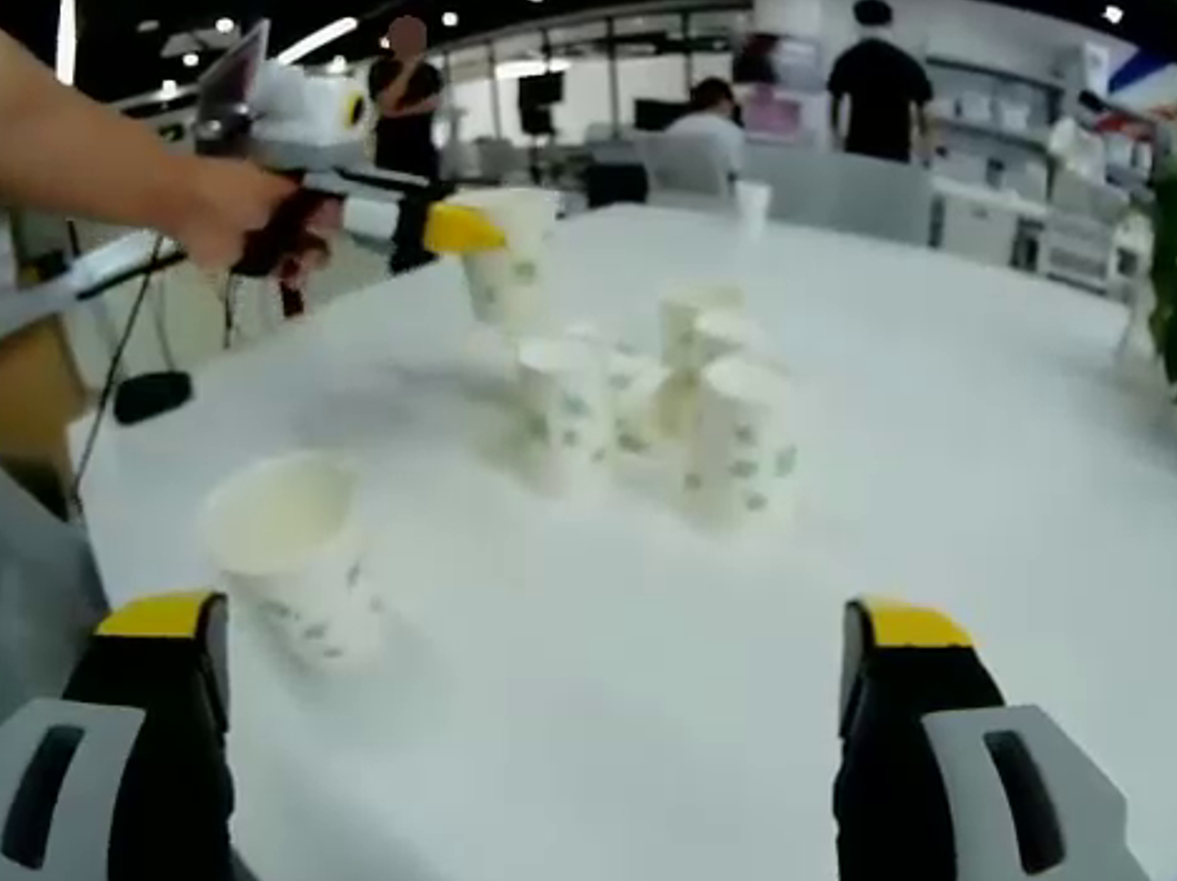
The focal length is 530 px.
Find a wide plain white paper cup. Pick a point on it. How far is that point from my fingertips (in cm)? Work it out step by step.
Where the fingertips would meet: pixel (569, 584), depth ≈ 12.8 cm
Wide plain white paper cup: pixel (563, 372), depth ≈ 29.9 cm
Forward = object depth - fingertip depth = 29.9 - 12.8 = 17.1 cm
Right of the fingertips ≈ 1.0 cm
Down from the fingertips ≈ -5.2 cm
Straight-line distance = √(forward² + right² + down²) = √(17.1² + 1.0² + (-5.2)²) = 17.9 cm
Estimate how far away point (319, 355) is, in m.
0.541
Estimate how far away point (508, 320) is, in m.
0.347
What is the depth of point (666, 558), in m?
0.257
